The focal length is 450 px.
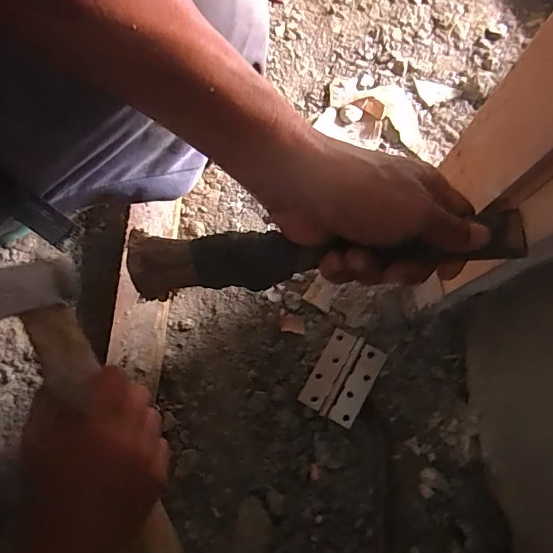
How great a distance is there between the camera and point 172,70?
23.6cm

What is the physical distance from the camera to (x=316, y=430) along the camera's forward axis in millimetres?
533

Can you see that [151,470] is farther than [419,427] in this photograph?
No

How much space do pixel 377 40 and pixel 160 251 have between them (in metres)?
0.599

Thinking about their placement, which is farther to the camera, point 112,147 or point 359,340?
point 359,340

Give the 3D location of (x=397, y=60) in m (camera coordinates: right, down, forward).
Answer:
(0.189, -0.336, 0.694)

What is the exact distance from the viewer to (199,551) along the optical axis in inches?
19.95

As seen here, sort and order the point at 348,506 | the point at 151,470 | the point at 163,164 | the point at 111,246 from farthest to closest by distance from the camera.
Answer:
the point at 111,246 > the point at 348,506 > the point at 163,164 > the point at 151,470

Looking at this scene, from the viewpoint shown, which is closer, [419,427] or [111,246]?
[419,427]

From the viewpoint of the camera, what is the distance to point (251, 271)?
0.953 ft

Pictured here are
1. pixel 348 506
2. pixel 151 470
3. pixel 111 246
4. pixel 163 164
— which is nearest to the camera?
pixel 151 470

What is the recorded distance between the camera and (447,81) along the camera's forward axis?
2.257 ft

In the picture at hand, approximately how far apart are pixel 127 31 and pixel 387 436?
484 millimetres

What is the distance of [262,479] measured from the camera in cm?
52.5

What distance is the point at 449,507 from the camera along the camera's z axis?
49.7 cm

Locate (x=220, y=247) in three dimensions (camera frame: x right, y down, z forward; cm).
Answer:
(-3.6, -1.9, 29.0)

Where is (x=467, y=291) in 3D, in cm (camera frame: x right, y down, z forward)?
(16.5, 1.3, 38.4)

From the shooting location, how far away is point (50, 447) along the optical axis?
0.310 metres

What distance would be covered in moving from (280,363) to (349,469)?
146mm

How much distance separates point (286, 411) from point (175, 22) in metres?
0.433

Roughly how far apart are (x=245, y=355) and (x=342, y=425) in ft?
0.470

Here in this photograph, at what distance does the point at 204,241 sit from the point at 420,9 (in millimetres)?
654

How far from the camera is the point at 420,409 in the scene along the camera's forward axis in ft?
1.740
